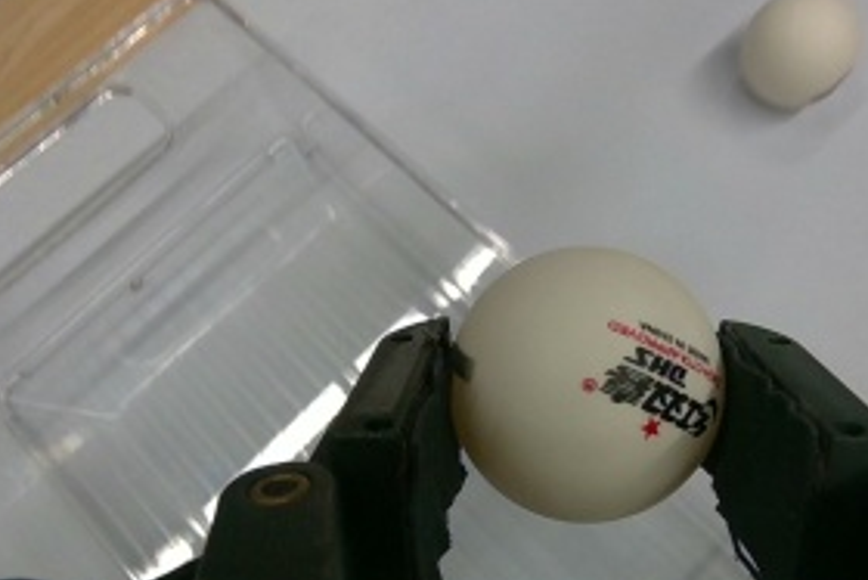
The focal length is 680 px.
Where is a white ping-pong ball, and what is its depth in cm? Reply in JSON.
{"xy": [587, 383], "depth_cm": 8.5}
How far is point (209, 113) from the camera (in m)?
0.27
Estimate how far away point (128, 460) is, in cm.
24.0
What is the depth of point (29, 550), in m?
0.23
